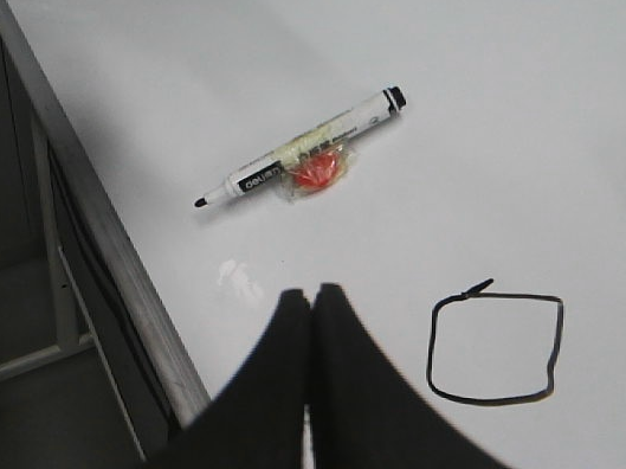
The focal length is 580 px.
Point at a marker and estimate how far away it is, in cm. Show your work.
Location: (382, 104)
Edges: (194, 205), (403, 95)
Span in pixels = √((403 − 194)² + (205 − 95)²) = 236 px
Real span ≈ 14.5 cm
Depth = focal length × real span ÷ span in pixels = 580 × 14.5 ÷ 236 = 35.6 cm
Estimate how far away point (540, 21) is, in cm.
34.3
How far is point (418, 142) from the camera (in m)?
0.337
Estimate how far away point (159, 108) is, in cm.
41.9
